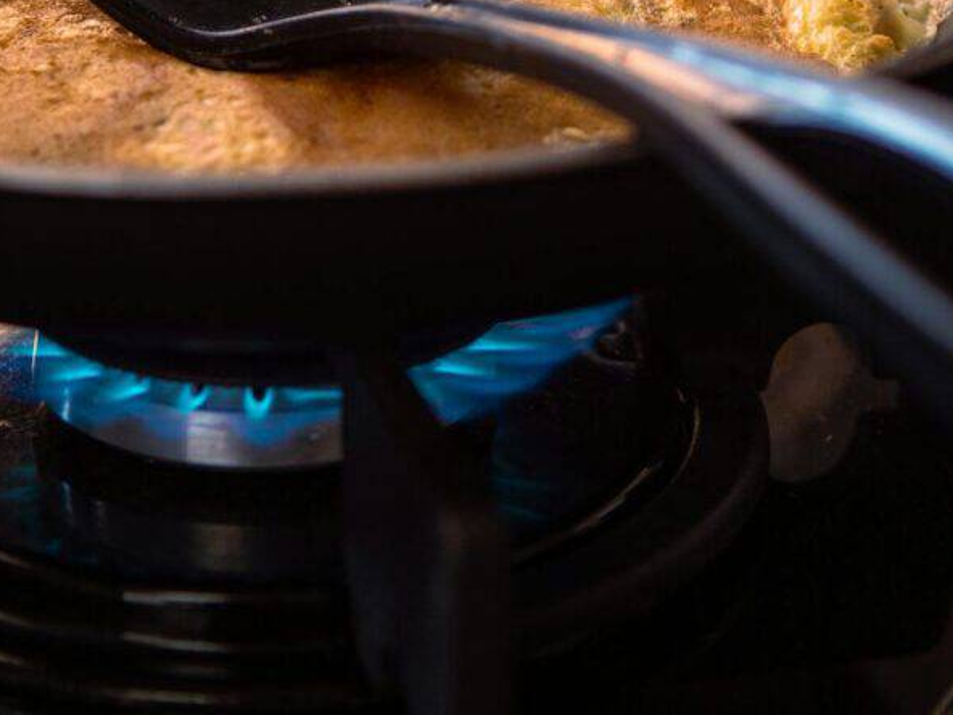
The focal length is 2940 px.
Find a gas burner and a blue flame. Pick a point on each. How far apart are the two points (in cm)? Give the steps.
Gas burner: at (247, 549), depth: about 42.8 cm
Blue flame: at (322, 405), depth: about 44.7 cm
Offset across the image: about 2.1 cm
Depth offset = 44.7 - 42.8 = 1.9 cm
Total distance = sqrt(offset across the image^2 + depth offset^2) = sqrt(2.1^2 + 1.9^2) = 2.8 cm
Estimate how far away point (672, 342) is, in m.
0.474
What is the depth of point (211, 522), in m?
0.433
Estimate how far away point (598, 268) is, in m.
0.386
